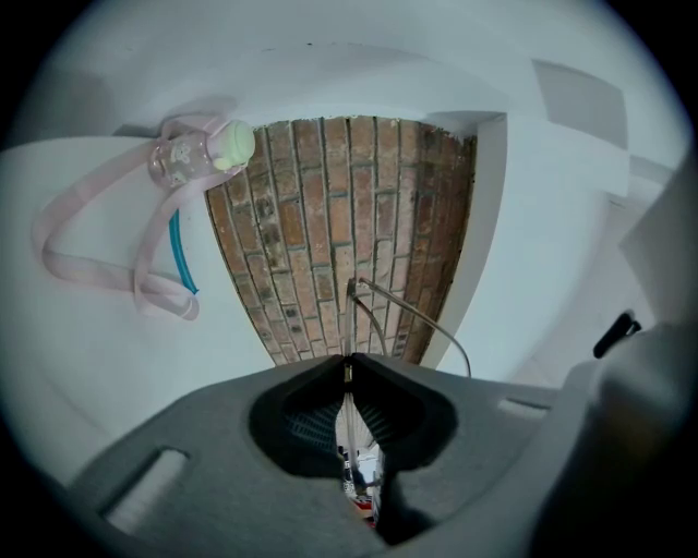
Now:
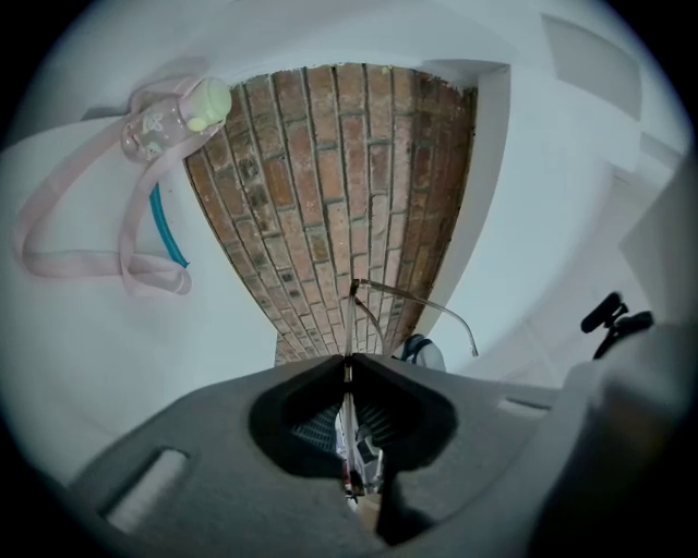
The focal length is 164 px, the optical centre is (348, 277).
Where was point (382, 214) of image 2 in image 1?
[386, 257]
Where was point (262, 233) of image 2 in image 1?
[271, 269]
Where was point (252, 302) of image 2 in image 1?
[253, 333]
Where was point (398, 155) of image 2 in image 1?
[403, 203]
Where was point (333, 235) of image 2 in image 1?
[338, 276]
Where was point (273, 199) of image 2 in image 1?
[285, 239]
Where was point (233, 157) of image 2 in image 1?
[252, 196]
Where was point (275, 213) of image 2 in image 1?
[285, 251]
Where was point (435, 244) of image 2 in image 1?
[437, 286]
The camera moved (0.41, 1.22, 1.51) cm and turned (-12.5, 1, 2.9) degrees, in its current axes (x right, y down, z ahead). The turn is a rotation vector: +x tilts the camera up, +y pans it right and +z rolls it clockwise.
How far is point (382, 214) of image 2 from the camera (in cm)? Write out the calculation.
Same point in image 1: (386, 257)
Lens distortion: small
Without the rotation = (386, 257) rotated by (12.5, -1, -2.9) degrees = (383, 217)
Shift in y = 217 - 214 = 3 px, too small to triangulate
Depth ≈ 43.5 cm
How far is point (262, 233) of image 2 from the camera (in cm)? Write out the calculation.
Same point in image 1: (271, 269)
Lens distortion: too large to triangulate
Depth ≈ 40.5 cm
